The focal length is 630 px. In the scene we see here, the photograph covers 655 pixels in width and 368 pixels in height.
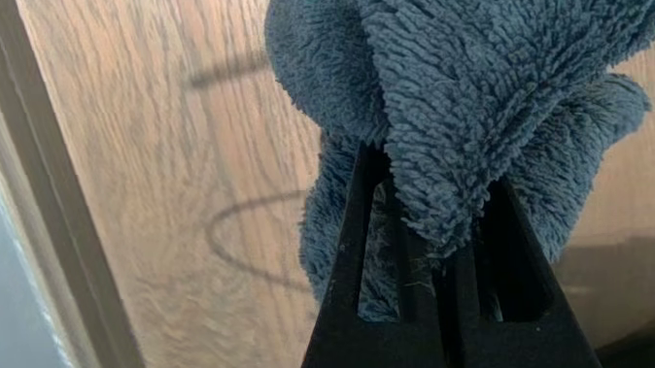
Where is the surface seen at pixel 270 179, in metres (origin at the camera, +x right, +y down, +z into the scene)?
(-0.045, -0.004, 0.521)

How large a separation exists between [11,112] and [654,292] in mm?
539

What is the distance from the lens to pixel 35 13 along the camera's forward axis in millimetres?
473

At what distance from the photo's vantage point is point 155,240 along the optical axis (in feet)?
1.82

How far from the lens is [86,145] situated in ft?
1.70

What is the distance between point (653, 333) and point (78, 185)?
20.52 inches

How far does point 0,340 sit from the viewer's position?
45.4cm

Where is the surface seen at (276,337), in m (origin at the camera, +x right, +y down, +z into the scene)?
(-0.045, 0.141, 0.590)

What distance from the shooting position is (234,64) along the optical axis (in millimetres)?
481

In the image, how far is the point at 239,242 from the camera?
549 millimetres

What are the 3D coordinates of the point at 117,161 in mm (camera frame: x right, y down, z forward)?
(-169, -19, 523)

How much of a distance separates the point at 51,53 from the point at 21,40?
22 mm

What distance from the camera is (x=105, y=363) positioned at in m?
0.55

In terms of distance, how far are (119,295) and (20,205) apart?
5.73 inches

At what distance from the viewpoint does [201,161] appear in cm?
51.9

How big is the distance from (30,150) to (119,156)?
0.07 meters

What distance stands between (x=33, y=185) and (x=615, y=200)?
0.45 m

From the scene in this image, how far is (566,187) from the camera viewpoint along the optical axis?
0.12m
